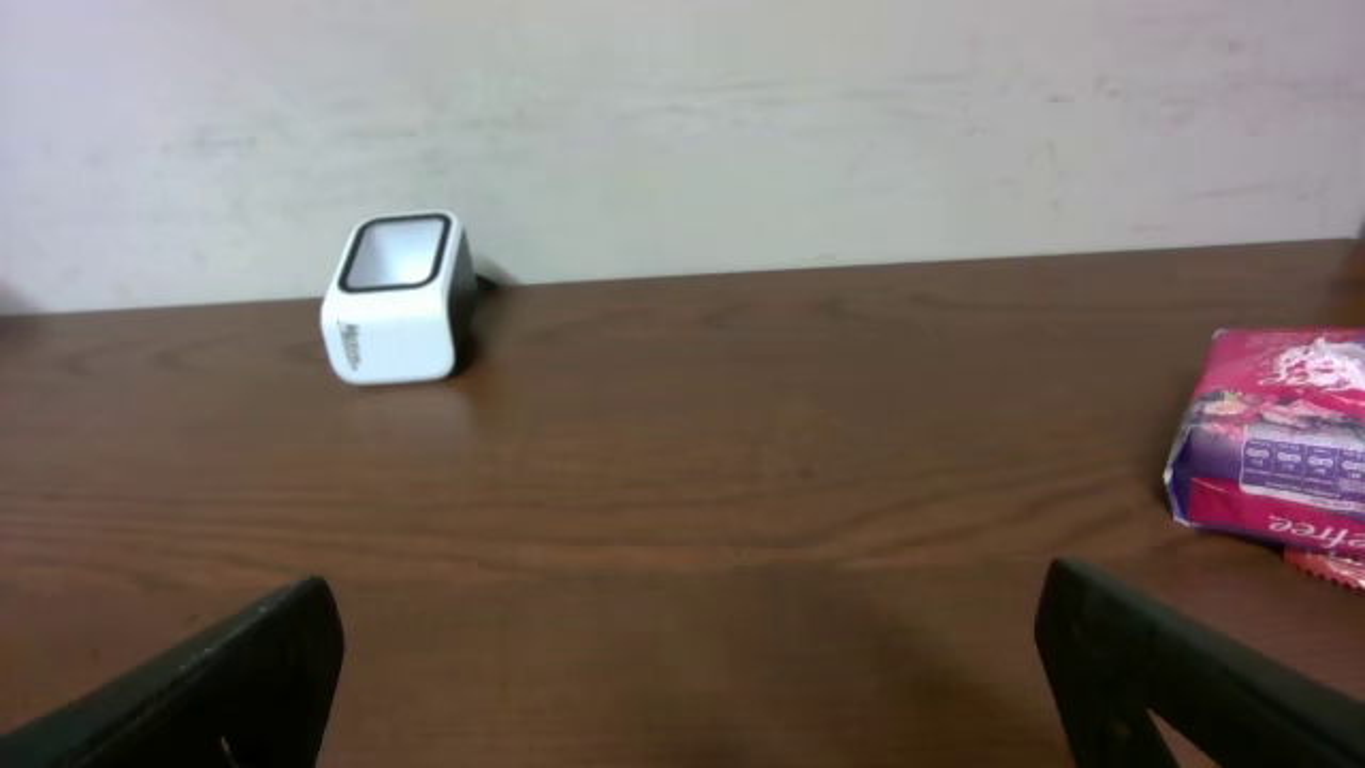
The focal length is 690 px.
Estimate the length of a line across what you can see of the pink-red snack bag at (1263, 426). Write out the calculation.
Physical span ~ 9.8 cm
Endpoints: (1263, 331), (1263, 538)
Apparent span = 538 - 331 = 207 px
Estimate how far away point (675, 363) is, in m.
0.49
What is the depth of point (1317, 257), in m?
0.56
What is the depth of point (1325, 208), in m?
0.58
